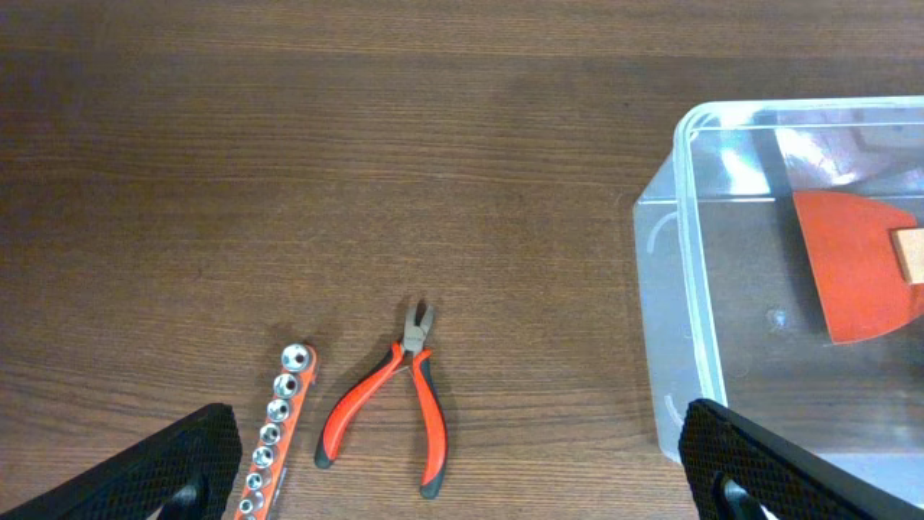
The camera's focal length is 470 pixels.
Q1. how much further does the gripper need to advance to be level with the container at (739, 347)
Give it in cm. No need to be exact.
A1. 17 centimeters

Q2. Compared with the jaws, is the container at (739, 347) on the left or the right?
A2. Right

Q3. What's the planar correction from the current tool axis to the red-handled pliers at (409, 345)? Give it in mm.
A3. Left 32 millimeters / down 98 millimeters

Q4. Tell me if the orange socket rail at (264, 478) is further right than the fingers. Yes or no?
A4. No

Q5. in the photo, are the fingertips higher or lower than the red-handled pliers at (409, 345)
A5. Lower

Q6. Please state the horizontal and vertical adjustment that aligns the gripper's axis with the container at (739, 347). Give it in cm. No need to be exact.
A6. Right 17 centimeters / down 10 centimeters

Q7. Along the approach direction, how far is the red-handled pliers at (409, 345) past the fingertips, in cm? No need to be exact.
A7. 16 centimeters

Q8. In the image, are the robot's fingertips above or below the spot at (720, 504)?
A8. Above

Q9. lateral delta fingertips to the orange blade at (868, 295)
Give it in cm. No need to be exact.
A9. Right 25 centimeters

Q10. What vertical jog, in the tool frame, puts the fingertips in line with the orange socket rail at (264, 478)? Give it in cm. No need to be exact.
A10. Down 15 centimeters

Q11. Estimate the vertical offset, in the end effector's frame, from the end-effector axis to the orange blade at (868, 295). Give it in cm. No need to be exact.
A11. Down 7 centimeters

